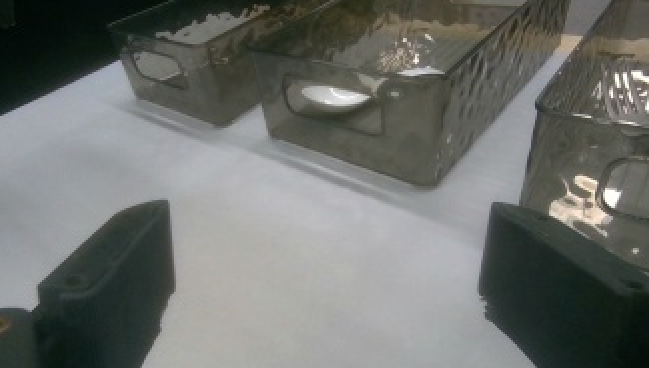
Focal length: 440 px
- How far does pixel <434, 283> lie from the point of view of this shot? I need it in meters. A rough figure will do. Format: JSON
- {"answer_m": 0.23}
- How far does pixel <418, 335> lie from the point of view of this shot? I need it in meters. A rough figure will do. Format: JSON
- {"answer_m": 0.21}
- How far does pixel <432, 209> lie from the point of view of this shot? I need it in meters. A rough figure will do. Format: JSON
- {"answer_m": 0.27}
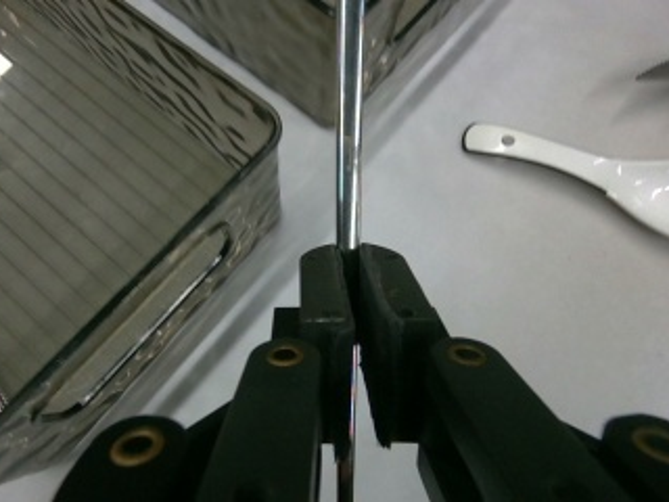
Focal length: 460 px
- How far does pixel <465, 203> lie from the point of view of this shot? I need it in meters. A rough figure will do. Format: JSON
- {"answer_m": 0.22}
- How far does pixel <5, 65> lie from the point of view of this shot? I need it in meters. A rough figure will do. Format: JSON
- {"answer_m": 0.22}
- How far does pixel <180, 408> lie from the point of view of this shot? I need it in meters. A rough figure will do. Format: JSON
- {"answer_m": 0.19}
